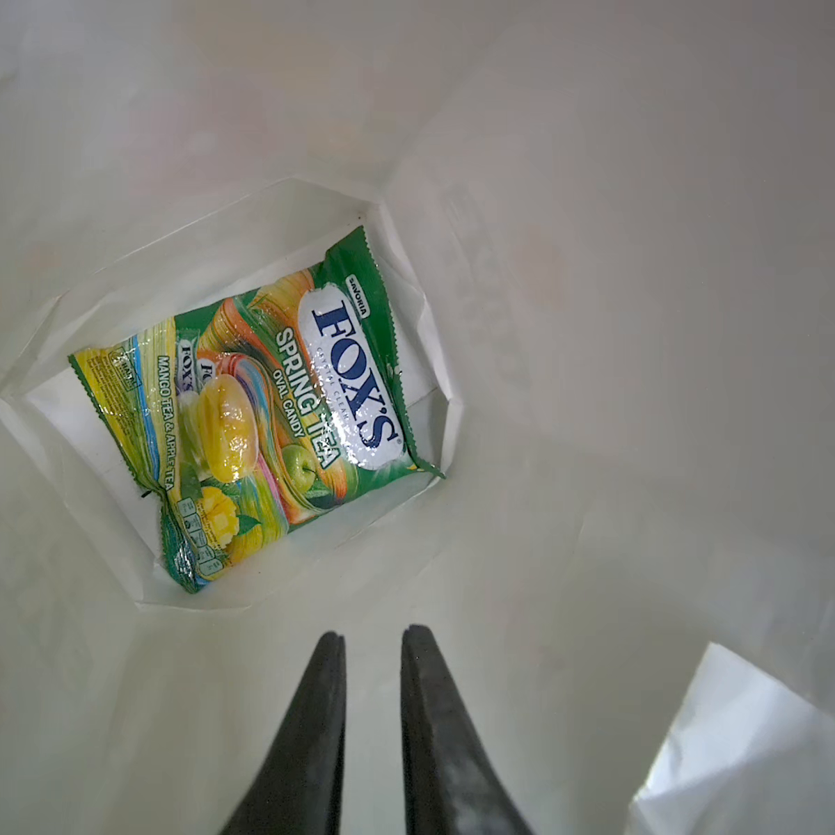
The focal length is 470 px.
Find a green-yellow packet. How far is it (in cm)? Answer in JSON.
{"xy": [250, 407], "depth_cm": 25.8}
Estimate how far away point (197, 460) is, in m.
0.248
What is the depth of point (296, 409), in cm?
26.8
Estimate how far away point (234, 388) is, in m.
0.249
